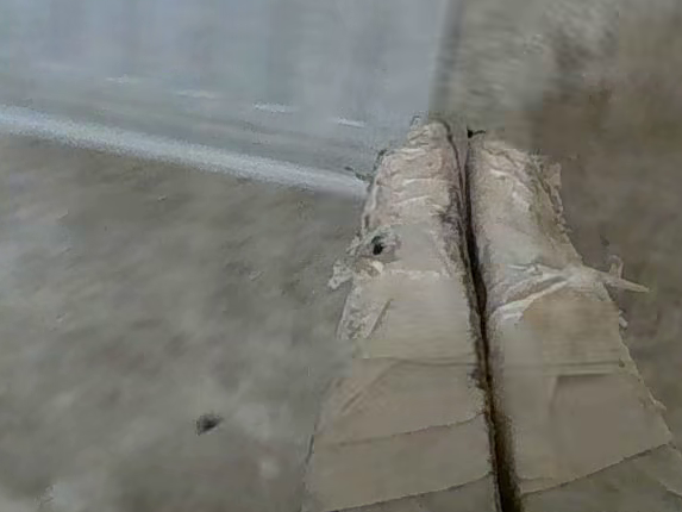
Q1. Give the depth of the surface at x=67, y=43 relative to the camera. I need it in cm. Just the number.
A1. 32

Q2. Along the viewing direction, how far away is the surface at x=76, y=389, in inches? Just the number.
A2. 18

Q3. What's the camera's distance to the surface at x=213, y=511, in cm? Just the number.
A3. 49

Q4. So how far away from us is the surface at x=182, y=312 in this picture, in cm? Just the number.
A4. 40

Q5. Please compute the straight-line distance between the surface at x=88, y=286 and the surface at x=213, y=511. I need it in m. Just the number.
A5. 0.17

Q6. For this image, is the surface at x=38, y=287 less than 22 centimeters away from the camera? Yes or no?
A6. no

